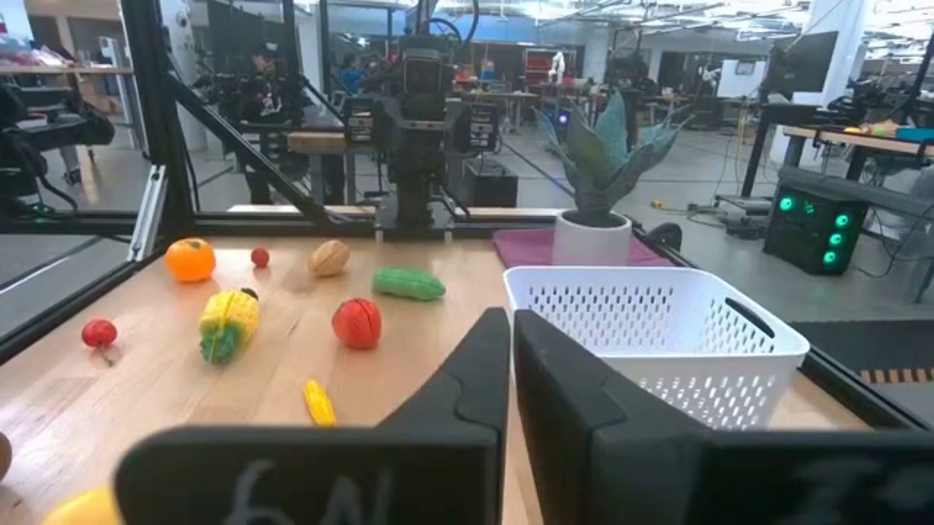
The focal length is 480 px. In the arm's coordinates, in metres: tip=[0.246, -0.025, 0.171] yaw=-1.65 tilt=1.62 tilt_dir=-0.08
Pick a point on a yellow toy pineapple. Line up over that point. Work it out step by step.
Yellow toy pineapple: at (228, 323)
Where the gripper would land: below the image
Error right in the image ≈ -0.219 m
Error up in the image ≈ 0.289 m
Image right, in the arm's axes = (cos(yaw), sin(yaw)) = (cos(-1.65), sin(-1.65)) = (-0.079, -0.997)
Image up, in the arm's axes = (-sin(yaw), cos(yaw)) = (0.997, -0.079)
Move = error right × image right + error up × image up = -0.219 × (-0.079, -0.997) + 0.289 × (0.997, -0.079) = (0.305, 0.196) m
Goal = tip + move = (0.246, -0.025) + (0.305, 0.196) = (0.551, 0.171) m
Distance to move = √(0.305² + 0.196²) = 0.363 m
Lined up to begin with (within 0.02 m)? 0.363 ≥ 0.02, so no
